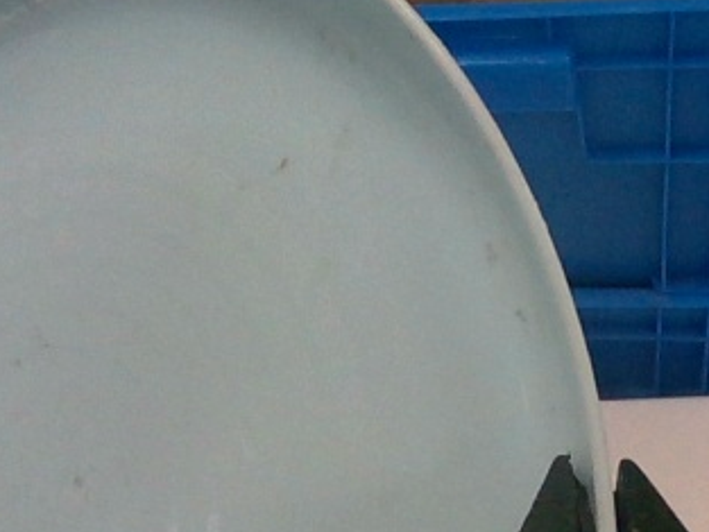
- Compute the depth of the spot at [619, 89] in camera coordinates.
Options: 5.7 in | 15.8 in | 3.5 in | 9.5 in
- 15.8 in
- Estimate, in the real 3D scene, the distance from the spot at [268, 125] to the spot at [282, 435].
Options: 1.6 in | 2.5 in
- 1.6 in
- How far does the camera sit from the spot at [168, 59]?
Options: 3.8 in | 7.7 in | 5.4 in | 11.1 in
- 5.4 in
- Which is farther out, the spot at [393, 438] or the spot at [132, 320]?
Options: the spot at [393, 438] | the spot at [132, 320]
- the spot at [132, 320]
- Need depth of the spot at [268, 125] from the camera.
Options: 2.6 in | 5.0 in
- 5.0 in
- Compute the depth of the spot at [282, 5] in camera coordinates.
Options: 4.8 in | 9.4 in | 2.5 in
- 4.8 in
